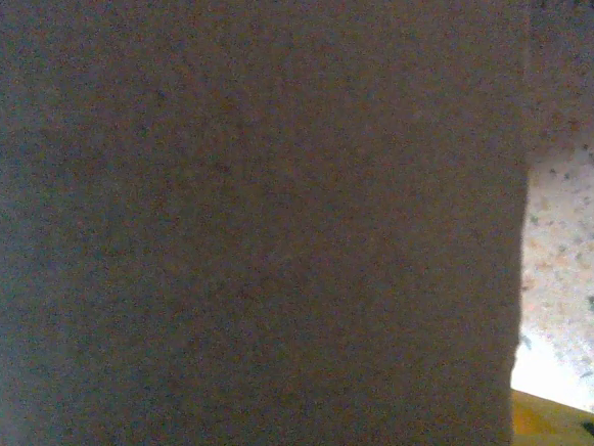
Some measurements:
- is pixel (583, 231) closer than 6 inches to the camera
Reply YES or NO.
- YES
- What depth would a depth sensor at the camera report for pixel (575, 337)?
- 4 inches
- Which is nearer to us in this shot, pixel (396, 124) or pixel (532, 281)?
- Pixel (396, 124)
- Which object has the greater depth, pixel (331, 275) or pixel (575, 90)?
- Pixel (575, 90)
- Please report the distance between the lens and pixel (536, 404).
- 3 inches
